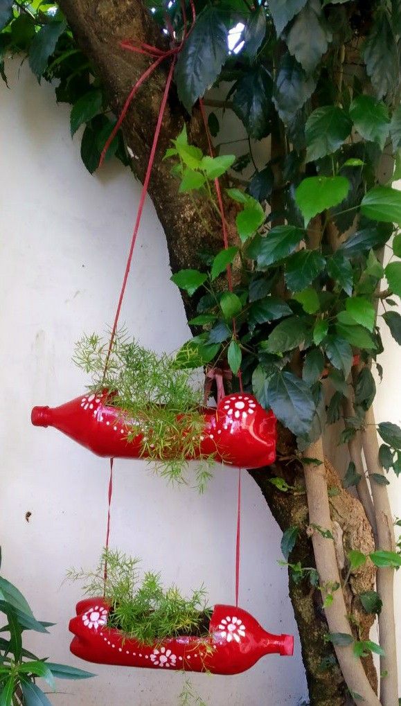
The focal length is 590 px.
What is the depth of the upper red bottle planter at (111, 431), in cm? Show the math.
Endpoints: (32, 424), (276, 424)
Actual size: about 38.1 cm
Size in pixels = 276 - 32 = 244 px
Distance from the camera = focal length * actual size / size in pixels = 590 * 38.1 / 244 = 92.1 cm
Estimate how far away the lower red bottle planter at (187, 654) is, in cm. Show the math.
Endpoints: (68, 630), (293, 643)
Actual size: about 35.7 cm
Size in pixels = sqrt((293 - 68)^2 + (643 - 630)^2) = 225 px
Distance from the camera = focal length * actual size / size in pixels = 590 * 35.7 / 225 = 93.6 cm
